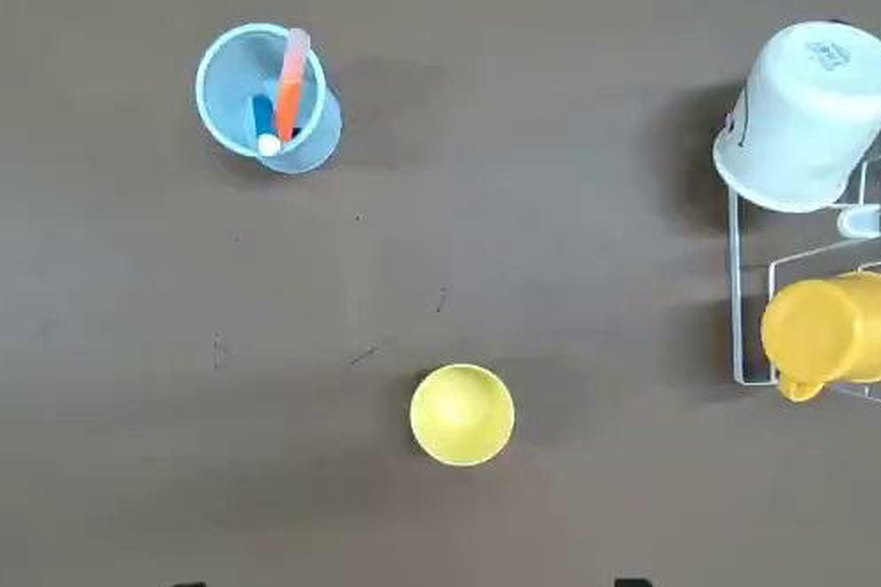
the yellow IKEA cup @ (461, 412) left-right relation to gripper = Right
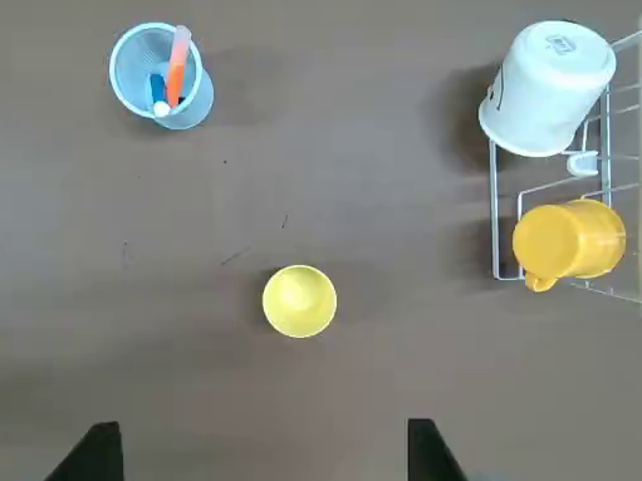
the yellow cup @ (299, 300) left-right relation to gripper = Right
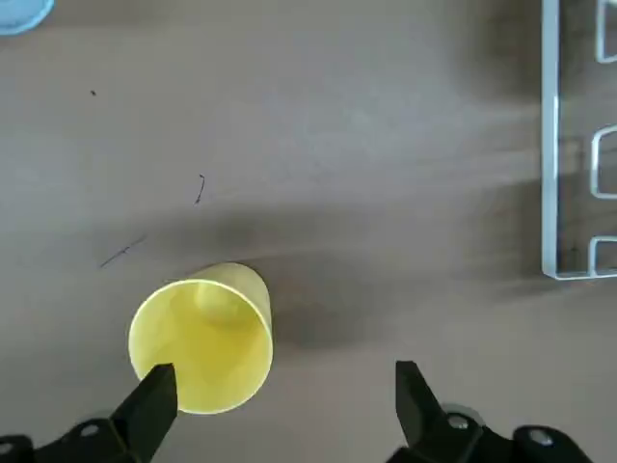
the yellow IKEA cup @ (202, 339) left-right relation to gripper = Left
